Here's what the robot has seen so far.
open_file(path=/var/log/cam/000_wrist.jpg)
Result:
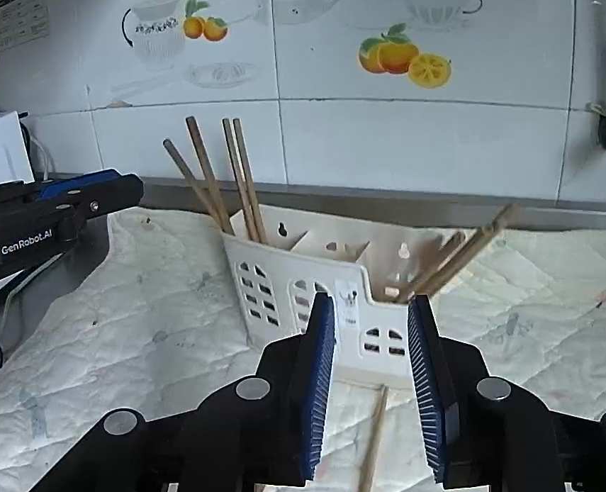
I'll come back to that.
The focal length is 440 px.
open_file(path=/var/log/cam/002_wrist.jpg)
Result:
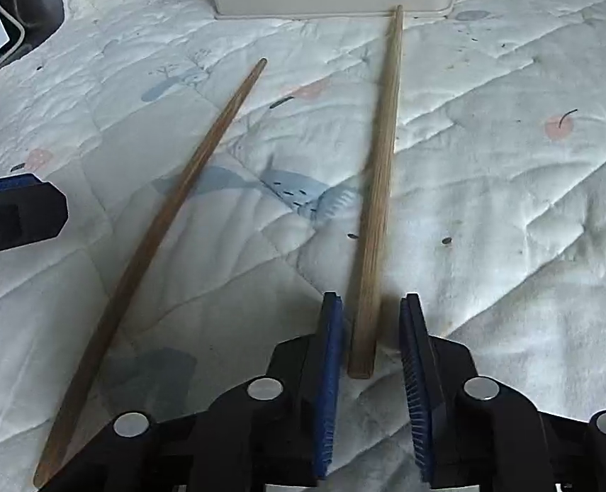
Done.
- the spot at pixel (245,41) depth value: 276 mm
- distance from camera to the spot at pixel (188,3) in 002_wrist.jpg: 370 mm
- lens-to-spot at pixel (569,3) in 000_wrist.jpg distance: 329 mm
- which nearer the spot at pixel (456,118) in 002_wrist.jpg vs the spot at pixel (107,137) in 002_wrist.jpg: the spot at pixel (456,118) in 002_wrist.jpg
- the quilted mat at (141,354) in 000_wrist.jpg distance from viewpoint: 465 mm
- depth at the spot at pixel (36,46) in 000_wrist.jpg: 588 mm
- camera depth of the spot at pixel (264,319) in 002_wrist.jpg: 140 mm
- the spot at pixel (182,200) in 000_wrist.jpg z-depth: 595 mm
